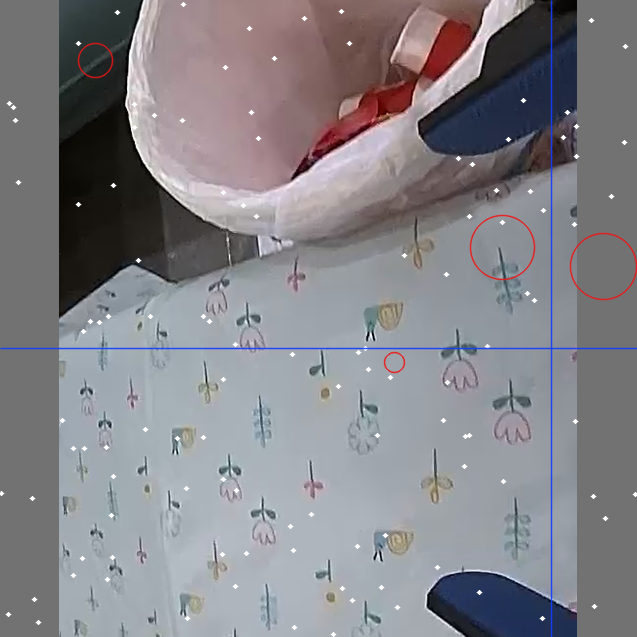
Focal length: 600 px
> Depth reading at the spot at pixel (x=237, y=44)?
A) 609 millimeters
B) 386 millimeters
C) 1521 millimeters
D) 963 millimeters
B) 386 millimeters
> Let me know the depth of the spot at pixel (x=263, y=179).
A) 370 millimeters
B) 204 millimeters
A) 370 millimeters
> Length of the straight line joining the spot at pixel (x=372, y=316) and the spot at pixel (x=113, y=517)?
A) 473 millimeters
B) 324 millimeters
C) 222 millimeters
C) 222 millimeters
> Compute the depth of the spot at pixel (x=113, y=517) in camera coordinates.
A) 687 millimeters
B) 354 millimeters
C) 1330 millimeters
B) 354 millimeters
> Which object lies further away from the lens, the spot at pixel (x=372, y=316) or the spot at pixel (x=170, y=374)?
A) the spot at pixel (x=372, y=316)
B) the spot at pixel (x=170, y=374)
B) the spot at pixel (x=170, y=374)
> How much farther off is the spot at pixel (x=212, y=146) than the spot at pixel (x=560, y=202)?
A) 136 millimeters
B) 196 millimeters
A) 136 millimeters
